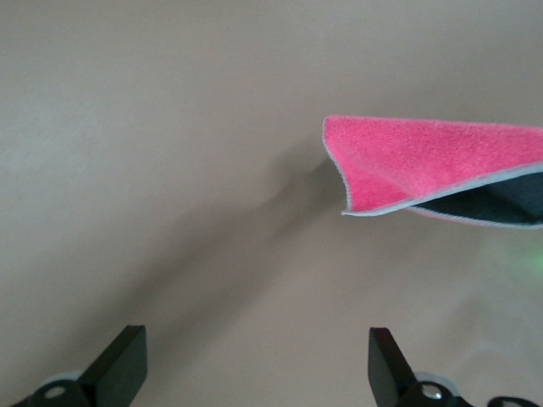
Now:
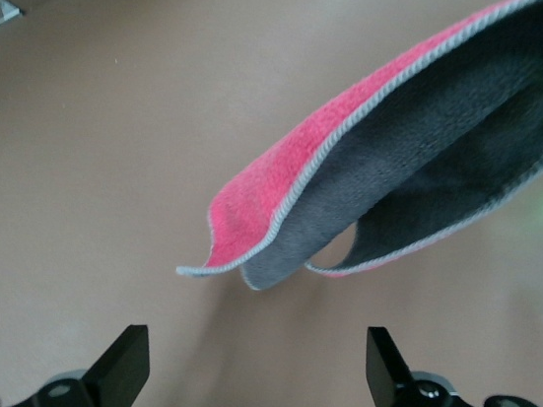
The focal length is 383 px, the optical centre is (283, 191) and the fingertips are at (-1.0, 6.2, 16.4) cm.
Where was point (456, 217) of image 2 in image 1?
[498, 220]
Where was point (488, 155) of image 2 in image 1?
out of view
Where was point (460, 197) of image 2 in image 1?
[509, 211]
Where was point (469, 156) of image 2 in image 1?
[533, 192]
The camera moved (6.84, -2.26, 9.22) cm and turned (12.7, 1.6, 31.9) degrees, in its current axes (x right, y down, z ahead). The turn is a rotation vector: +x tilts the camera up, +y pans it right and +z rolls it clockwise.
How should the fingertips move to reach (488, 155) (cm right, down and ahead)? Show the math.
Match in image 1: out of view, so can't triangulate
Depth by eye ≈ 20.4 cm
Right of the camera = (x - centre x) · depth / focal length = (488 - 283) · 20.4 / 383 = 10.9 cm
Down from the camera = (y - centre y) · depth / focal length = (155 - 191) · 20.4 / 383 = -1.9 cm
From the fingertips = (right, down, depth) - fingertips = (10.9, -1.9, 20.4) - (-1.0, 6.2, 16.4) = (11.9, -8.1, 4.0) cm
Between the fingers? no
